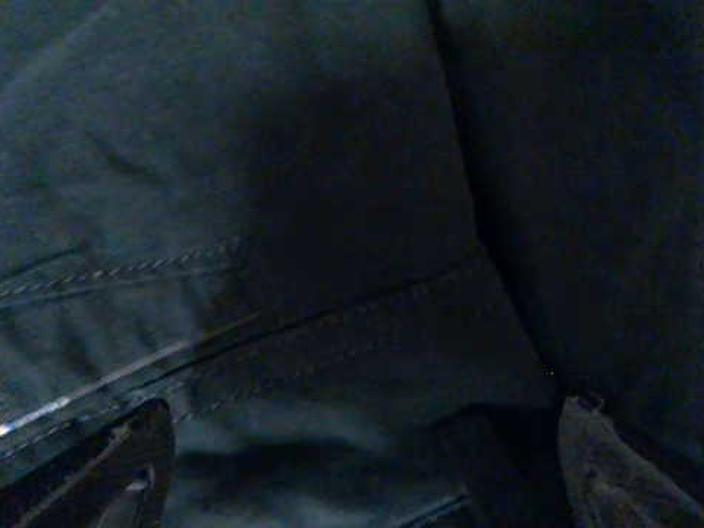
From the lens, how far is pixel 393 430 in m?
0.117

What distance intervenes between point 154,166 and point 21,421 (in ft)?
0.230

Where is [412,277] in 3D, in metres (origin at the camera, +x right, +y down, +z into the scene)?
(0.016, 0.004, 0.122)

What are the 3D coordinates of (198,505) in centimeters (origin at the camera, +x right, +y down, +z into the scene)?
(-3.7, 5.8, 11.5)

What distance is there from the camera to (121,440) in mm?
77

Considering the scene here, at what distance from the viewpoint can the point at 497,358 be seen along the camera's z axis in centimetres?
11.7

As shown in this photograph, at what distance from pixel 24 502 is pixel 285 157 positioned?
85mm

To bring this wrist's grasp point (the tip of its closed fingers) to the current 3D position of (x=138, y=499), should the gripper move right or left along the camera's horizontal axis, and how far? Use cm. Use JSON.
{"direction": "left", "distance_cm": 3.9}

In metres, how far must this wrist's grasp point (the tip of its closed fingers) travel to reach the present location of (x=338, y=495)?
0.030

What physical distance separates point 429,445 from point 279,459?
3.7 cm

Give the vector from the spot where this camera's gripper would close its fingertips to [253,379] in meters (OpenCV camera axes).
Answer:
(-0.026, -0.006, 0.022)

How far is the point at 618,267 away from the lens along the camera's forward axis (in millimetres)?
114

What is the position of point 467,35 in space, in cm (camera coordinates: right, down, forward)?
(2.9, -5.7, 11.8)

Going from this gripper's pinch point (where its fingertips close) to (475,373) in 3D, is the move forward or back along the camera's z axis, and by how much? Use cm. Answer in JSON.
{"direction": "forward", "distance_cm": 2.2}

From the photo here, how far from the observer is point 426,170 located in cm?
12.2

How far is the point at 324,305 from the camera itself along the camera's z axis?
0.398 ft

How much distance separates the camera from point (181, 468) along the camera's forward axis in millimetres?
116

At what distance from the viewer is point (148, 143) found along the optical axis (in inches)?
4.66

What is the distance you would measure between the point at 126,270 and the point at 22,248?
27 mm

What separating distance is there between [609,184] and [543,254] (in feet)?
0.077

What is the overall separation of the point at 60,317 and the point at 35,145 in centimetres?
4.3

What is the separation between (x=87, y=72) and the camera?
118 millimetres
